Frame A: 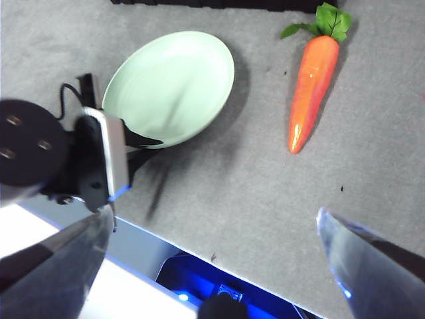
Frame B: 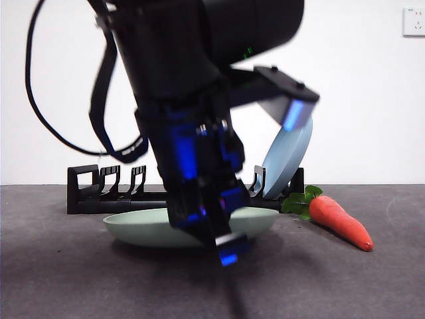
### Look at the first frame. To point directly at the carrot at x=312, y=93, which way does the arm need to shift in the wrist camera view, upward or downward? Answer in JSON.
{"result": "up"}

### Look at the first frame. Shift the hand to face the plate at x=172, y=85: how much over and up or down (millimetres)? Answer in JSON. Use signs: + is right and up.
{"right_mm": -66, "up_mm": 12}

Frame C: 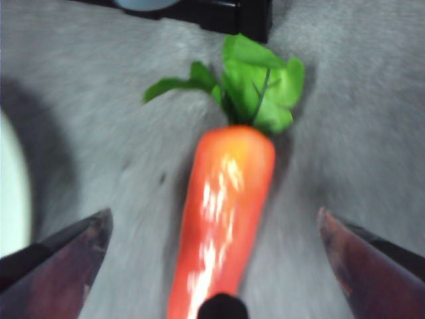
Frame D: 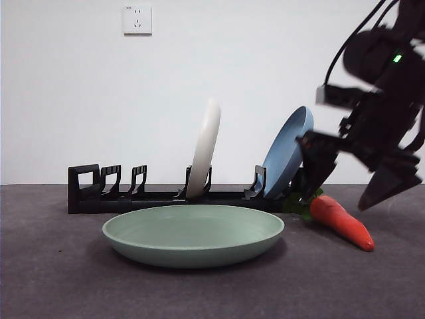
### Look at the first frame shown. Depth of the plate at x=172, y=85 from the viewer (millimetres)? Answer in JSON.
{"result_mm": 444}

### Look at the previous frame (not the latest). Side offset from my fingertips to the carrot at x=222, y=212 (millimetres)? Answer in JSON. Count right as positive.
{"right_mm": 2}

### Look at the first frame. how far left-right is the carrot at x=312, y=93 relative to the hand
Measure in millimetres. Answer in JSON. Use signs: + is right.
{"right_mm": 108}

